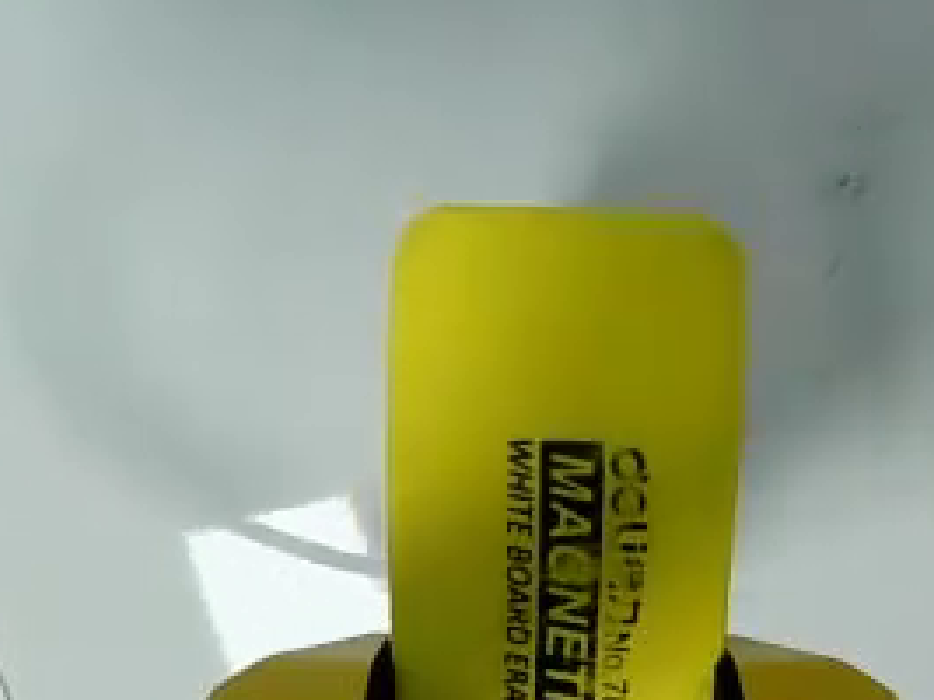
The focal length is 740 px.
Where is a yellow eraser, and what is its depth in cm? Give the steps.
Location: (561, 344)
Endpoints: (390, 553), (729, 553)
Apparent span = 729 − 390 = 339 px
Real span ≈ 4.3 cm
Depth = focal length × real span ÷ apparent span = 740 × 4.3 ÷ 339 = 9.4 cm
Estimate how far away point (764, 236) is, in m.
0.210
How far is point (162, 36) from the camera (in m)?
0.206
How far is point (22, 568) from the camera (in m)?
0.196
